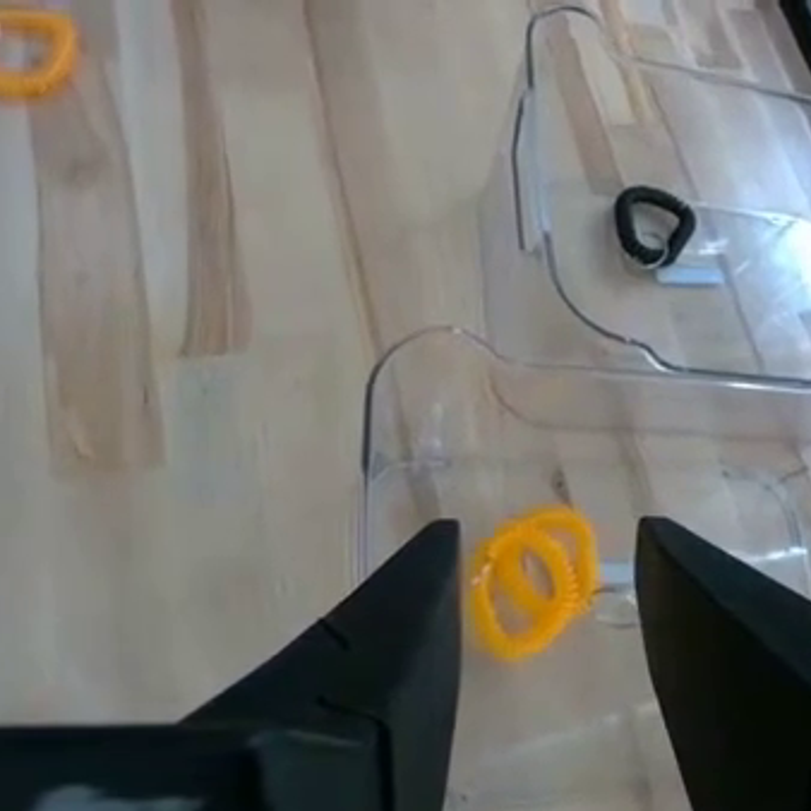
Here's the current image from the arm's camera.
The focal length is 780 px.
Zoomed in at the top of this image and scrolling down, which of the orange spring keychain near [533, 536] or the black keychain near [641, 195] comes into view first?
The black keychain.
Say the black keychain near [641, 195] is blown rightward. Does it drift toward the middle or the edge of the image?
The edge.
